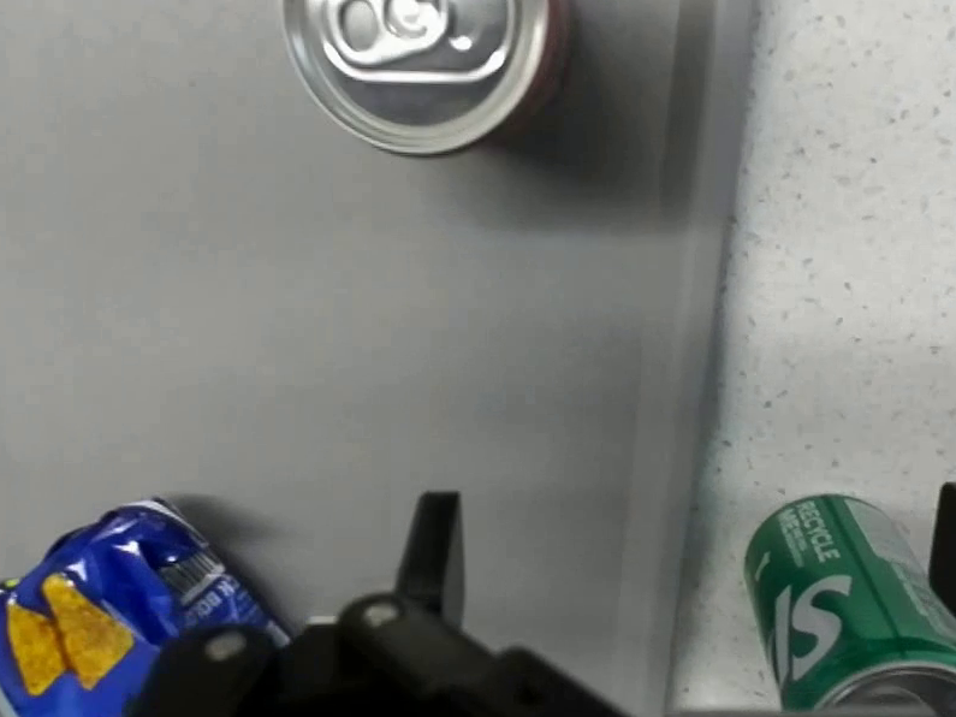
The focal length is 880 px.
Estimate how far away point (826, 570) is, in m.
0.265
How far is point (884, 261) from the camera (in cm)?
28.6
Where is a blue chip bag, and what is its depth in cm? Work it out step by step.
Position in the image: (106, 639)
Edges: (6, 700), (213, 550)
Size in the image = √((213 - 6)² + (700 - 550)²) = 256 px
Actual size ≈ 9.8 cm
Depth = focal length × actual size / size in the image = 880 × 9.8 / 256 = 33.7 cm
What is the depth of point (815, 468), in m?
0.313
